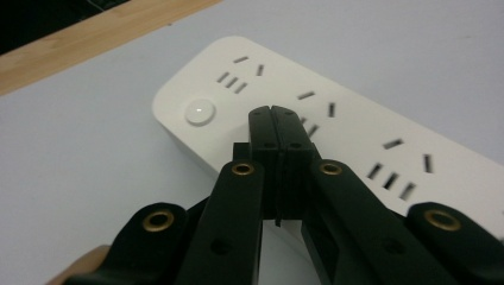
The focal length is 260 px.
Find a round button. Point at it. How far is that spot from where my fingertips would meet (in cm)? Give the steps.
Where the fingertips would meet: pixel (275, 147), depth ~ 11.2 cm
Round button: pixel (199, 111), depth ~ 13.0 cm
Ahead = object depth - fingertip depth = 13.0 - 11.2 = 1.8 cm
Right of the fingertips ~ -3.7 cm
Down from the fingertips ~ -1.8 cm
Straight-line distance = sqrt(ahead**2 + right**2 + down**2) = sqrt(1.8**2 + (-3.7)**2 + (-1.8)**2) = 4.5 cm
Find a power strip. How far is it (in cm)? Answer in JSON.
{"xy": [357, 127], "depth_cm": 11.3}
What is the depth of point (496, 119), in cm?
13.4
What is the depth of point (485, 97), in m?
0.141
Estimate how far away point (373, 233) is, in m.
0.052
